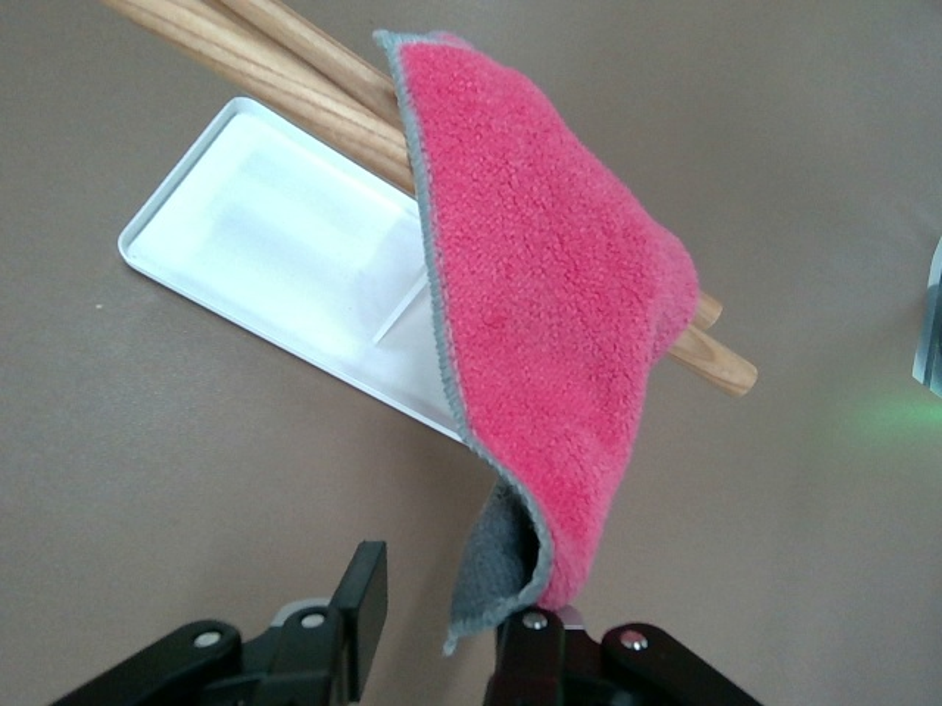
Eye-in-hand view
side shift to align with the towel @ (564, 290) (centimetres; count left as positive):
-3
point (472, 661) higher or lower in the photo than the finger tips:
lower
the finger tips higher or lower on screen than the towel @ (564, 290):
lower
